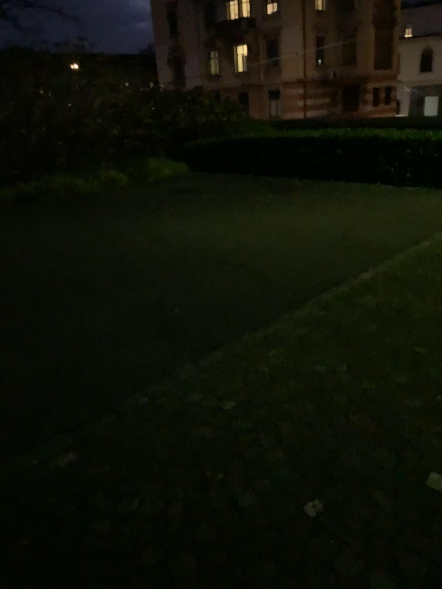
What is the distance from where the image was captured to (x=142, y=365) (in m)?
2.88

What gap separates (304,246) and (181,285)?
1.47 meters

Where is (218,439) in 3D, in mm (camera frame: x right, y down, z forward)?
(-6, 674, 2199)

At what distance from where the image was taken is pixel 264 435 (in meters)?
2.21

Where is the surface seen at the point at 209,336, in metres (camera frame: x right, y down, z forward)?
(-0.07, 0.31, 3.19)

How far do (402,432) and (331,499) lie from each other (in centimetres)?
54

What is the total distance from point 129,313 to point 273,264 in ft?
4.86

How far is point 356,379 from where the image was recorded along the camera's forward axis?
2584mm

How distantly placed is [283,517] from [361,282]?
8.15 feet

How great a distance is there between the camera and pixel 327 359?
281cm

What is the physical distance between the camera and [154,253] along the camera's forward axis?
196 inches

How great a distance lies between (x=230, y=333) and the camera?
10.5ft

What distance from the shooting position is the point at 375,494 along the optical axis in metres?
1.84

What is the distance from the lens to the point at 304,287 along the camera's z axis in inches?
154

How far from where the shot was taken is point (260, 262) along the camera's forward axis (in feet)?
14.9

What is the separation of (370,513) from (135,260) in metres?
3.51

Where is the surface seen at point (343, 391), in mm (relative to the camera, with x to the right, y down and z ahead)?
(621, 521, 2494)
